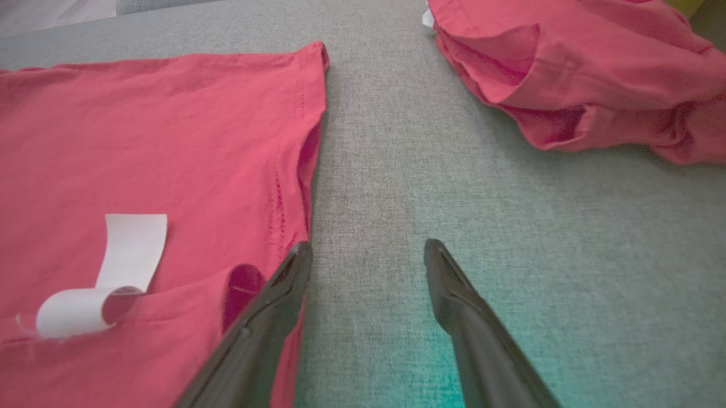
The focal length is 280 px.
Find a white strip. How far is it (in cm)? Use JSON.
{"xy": [71, 310], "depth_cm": 8.6}
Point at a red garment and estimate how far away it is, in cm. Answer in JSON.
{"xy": [174, 136], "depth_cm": 14.3}
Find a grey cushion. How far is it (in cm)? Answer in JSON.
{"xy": [583, 233], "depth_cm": 11.6}
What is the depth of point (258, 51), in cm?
18.3
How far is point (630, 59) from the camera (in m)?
0.107
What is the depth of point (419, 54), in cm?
17.8
